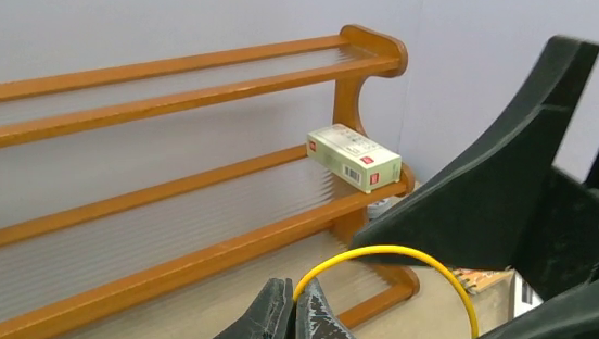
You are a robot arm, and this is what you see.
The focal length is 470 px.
Q: What's the camera depth reading for the spot at pixel (512, 55) (inches)? Digits only.
A: 27.1
Q: Find which of the spot at pixel (456, 175) and the spot at pixel (150, 309) lies farther from the camera.
A: spot at pixel (150, 309)
Q: In this photo, does the spot at pixel (485, 101) lie less than 20 inches from the point the shot was taken from?
A: Nope.
Q: What's the range from the camera to the spot at pixel (466, 134) (inches)? Digits only.
A: 31.2
Q: Okay, the spot at pixel (168, 273) versus the spot at pixel (116, 259): which one's closer to the camera?
A: spot at pixel (168, 273)
Q: Could you work out the distance between the spot at pixel (512, 55) and the spot at pixel (116, 259) (inches)? Digits only.
A: 23.9
